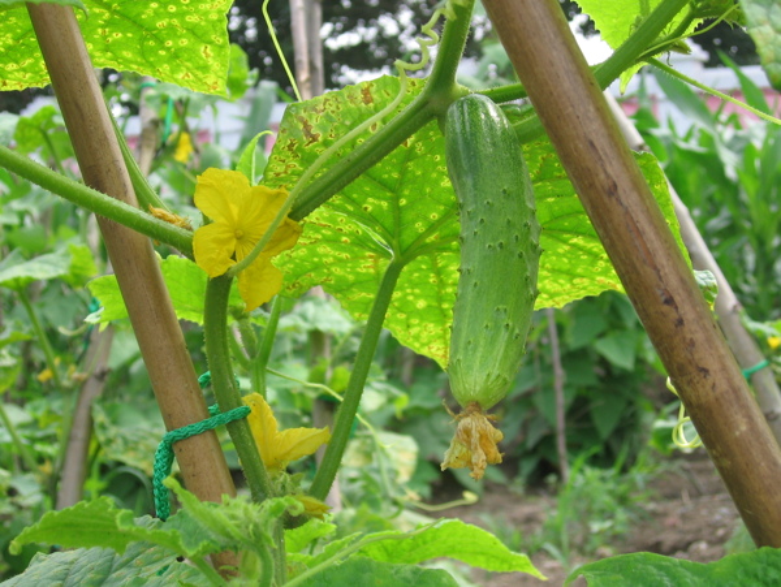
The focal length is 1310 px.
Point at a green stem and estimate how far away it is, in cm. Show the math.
Pixel: (357, 384)
Opposite edges: (318, 499), (396, 259)
Size in the image = √((396 − 318)² + (499 − 259)²) = 252 px
Actual size ≈ 9.8 cm
Distance = focal length × actual size ÷ size in the image = 1310 × 9.8 ÷ 252 = 50.9 cm
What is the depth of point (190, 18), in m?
0.564
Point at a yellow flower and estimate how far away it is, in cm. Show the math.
Pixel: (241, 232)
Opposite edges: (219, 169), (266, 301)
Size in the image = √((266 − 219)² + (301 − 169)²) = 140 px
Actual size ≈ 5.0 cm
Distance = focal length × actual size ÷ size in the image = 1310 × 5.0 ÷ 140 = 46.8 cm
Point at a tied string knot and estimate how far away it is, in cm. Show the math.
Pixel: (182, 435)
Opposite edges: (155, 510), (216, 405)
Size in the image = √((216 − 155)² + (510 − 405)²) = 121 px
Actual size ≈ 4.5 cm
Distance = focal length × actual size ÷ size in the image = 1310 × 4.5 ÷ 121 = 48.7 cm
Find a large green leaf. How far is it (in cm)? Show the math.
Pixel: (421, 221)
Opposite edges: (264, 182), (674, 225)
Size in the image = √((674 − 264)² + (225 − 182)²) = 412 px
Actual size ≈ 18.2 cm
Distance = focal length × actual size ÷ size in the image = 1310 × 18.2 ÷ 412 = 57.9 cm
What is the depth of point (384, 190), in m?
0.566
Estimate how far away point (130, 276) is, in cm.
47.9
